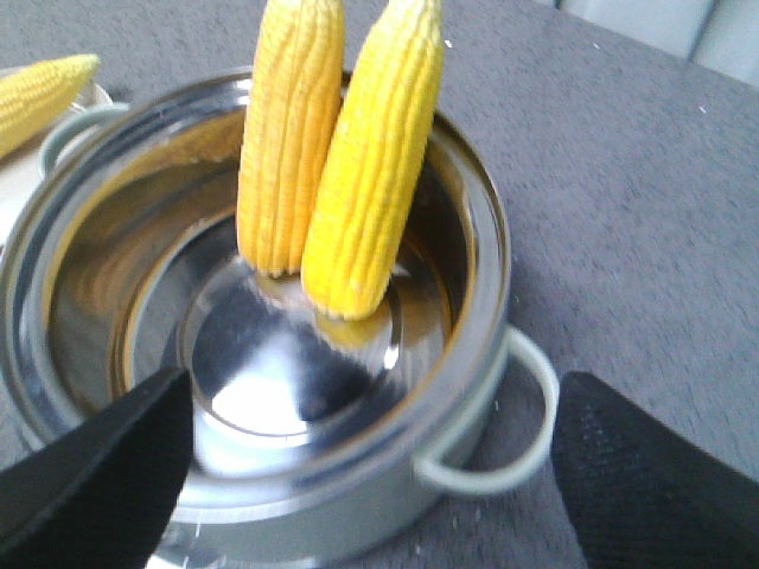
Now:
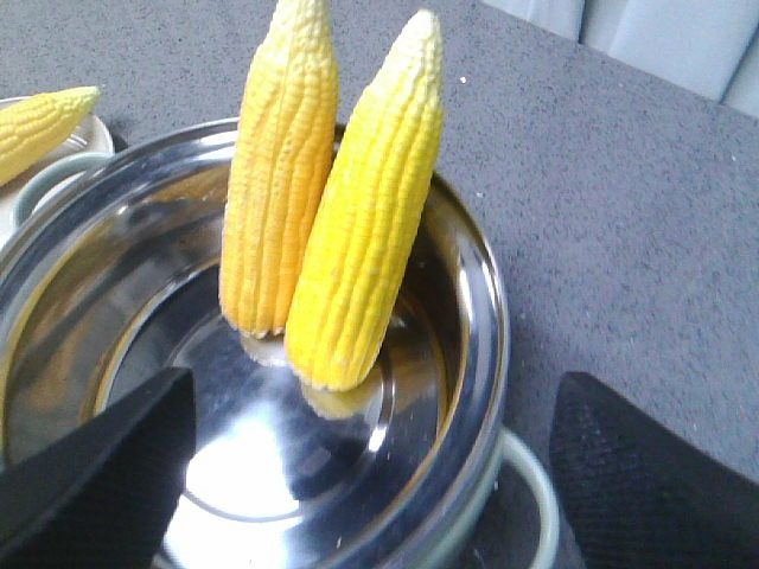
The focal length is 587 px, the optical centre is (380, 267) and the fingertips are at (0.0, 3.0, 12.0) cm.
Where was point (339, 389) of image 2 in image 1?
[353, 317]
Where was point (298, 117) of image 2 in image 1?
[311, 57]
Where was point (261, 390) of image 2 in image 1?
[279, 324]
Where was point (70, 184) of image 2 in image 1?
[93, 133]
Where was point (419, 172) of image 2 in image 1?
[424, 105]
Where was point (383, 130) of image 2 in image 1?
[391, 65]
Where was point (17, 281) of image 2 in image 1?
[49, 224]
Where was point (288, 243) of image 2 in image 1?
[303, 181]
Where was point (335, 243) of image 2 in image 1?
[348, 174]
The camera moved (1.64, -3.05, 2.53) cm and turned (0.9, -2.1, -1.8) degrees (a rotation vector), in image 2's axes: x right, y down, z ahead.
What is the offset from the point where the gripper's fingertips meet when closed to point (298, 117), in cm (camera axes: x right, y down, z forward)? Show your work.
Same point in image 1: (311, 57)
Lens distortion: small
Corrected for the turn = (311, 57) rotated by (-0.9, 2.1, 1.8) degrees = (339, 66)
Parallax in y = 66 - 117 = -51 px
Pixels from centre = 66 - 267 = -201 px
Depth = (focal length · move down - pixels from centre · move ahead) / parallax = (587 · (-3.05) - (-201) · 2.53) / (-51) = (-1790.35 - (-508.53)) / (-51) = -1281.82 / (-51) = 25.1 cm
Right of the camera = (x - centre x) · depth / focal length = (298 - 380) · 25.1 / 587 = -3.5 cm
Down from the camera = (y - centre y) · depth / focal length = (117 - 267) · 25.1 / 587 = -6.4 cm
From the fingertips = (right, down, depth) - fingertips = (-3.5, -6.4, 25.1) - (0.0, 3.0, 12.0) = (-3.5, -9.4, 13.1) cm
Is that point where the fingertips would close? no
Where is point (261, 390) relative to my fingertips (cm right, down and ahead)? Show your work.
Same point in image 1: (279, 324)
Lens distortion: small
Corrected for the turn = (279, 324) rotated by (-0.9, 2.1, 1.8) degrees = (299, 330)
Parallax in y = 330 - 390 = -60 px
Pixels from centre = 330 - 267 = 63 px
Depth = (focal length · move down - pixels from centre · move ahead) / parallax = (587 · (-3.05) - 63 · 2.53) / (-60) = (-1790.35 - 159.39) / (-60) = -1949.74 / (-60) = 32.5 cm
Right of the camera = (x - centre x) · depth / focal length = (261 - 380) · 32.5 / 587 = -6.6 cm
Down from the camera = (y - centre y) · depth / focal length = (390 - 267) · 32.5 / 587 = 6.8 cm
From the fingertips = (right, down, depth) - fingertips = (-6.6, 6.8, 32.5) - (0.0, 3.0, 12.0) = (-6.6, 3.8, 20.5) cm
Is that point where the fingertips would close? no
